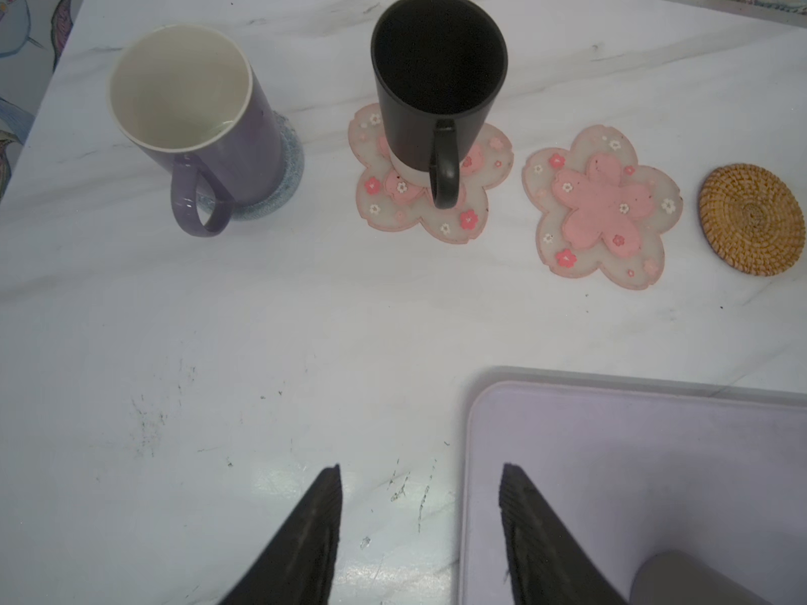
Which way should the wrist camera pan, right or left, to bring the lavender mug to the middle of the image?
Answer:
left
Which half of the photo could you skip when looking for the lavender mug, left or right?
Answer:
right
